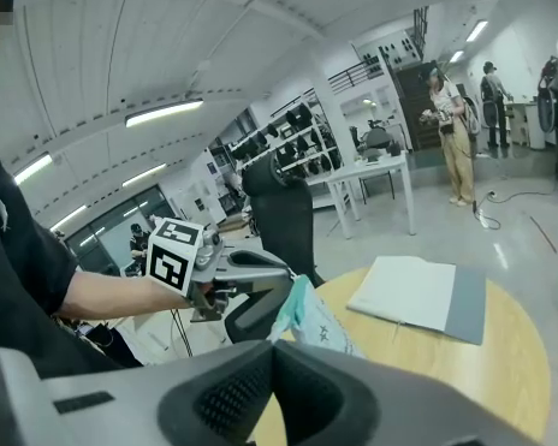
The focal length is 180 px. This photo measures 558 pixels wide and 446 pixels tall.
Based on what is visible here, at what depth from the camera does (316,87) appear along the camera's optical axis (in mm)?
2843

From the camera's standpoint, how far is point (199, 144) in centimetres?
538.3

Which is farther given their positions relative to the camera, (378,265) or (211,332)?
(211,332)

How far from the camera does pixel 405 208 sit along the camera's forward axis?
7.299 ft

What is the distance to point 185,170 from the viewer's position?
18.635ft

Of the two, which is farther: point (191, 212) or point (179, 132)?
point (191, 212)

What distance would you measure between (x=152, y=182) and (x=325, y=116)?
5.297 meters

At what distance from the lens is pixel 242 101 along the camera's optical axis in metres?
3.834

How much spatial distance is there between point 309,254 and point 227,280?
23.40 inches

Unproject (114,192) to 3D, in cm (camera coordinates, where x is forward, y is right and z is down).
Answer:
(441.7, -497.1, -109.1)

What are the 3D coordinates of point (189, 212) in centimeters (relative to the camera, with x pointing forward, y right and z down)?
(556.0, -290.5, -40.8)

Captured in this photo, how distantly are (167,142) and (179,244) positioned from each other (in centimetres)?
517.9

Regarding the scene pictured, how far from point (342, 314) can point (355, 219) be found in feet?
7.934

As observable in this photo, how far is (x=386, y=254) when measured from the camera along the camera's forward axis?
164.4cm

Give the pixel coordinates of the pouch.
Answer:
(316,322)

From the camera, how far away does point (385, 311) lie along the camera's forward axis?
34.6 cm

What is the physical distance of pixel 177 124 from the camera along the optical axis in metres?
3.563

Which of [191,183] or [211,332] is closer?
[211,332]
